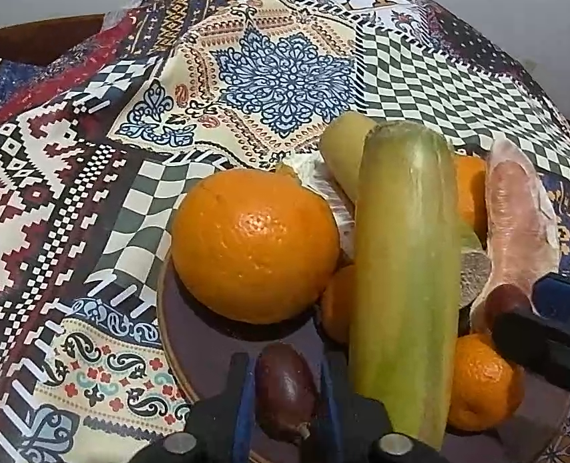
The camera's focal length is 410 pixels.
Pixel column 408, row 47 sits 40 cm from the camera.
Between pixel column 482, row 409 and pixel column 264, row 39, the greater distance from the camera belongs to pixel column 264, row 39.
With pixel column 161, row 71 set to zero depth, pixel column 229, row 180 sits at -10 cm.
